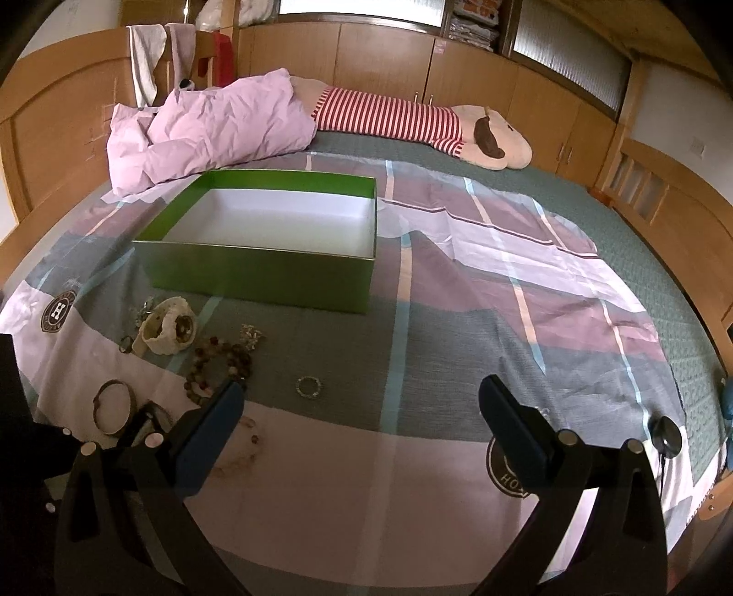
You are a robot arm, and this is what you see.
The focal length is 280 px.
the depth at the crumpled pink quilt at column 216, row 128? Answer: 48.7 cm
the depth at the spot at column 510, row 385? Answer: 24.9 cm
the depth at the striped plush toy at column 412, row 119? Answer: 82.1 cm
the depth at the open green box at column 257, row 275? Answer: 26.2 cm
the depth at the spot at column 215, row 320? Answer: 26.6 cm
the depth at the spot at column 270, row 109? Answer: 55.3 cm
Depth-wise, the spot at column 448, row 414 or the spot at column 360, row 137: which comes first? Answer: the spot at column 448, row 414
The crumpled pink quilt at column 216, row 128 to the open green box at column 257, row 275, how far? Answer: 48.1 cm
